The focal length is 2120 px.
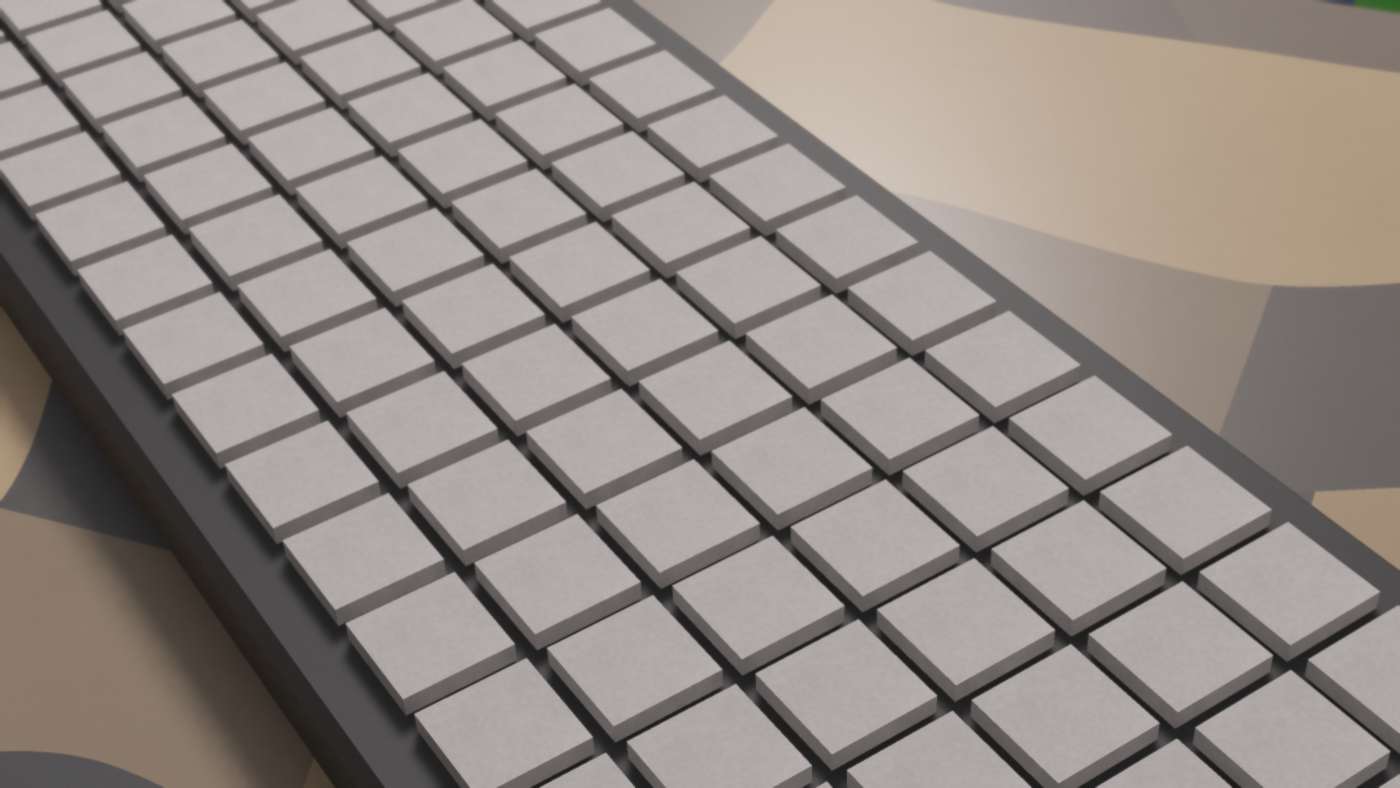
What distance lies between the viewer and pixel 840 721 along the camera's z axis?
258 mm

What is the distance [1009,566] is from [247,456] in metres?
0.108

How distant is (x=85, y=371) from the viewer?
0.321 m

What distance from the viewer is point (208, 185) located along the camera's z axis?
1.157ft

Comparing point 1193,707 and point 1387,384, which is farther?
point 1387,384

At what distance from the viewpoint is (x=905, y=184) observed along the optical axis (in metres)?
0.375

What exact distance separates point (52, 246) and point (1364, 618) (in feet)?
0.693

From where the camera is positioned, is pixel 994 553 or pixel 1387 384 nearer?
pixel 994 553

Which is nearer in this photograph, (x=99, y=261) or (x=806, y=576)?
(x=806, y=576)

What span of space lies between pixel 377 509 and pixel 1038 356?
0.322 feet

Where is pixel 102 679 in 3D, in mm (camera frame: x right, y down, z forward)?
(-82, 39, 291)

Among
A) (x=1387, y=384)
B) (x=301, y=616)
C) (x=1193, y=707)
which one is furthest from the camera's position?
(x=1387, y=384)

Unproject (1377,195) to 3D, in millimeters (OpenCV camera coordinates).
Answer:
(117, -34, 368)

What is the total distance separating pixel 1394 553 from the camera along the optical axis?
0.300 metres

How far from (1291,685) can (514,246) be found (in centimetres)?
14.1

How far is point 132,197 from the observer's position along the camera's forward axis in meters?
0.351

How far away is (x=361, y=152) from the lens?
0.359m

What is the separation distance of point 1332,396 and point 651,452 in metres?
0.109

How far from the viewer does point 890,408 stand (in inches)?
11.91

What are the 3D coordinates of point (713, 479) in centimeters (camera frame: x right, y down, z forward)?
(0.2, 1.2, 29.2)

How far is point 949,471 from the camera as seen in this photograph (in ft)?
0.957

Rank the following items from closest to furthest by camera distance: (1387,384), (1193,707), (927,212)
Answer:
(1193,707) → (1387,384) → (927,212)

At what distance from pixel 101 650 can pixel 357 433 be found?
0.046 metres
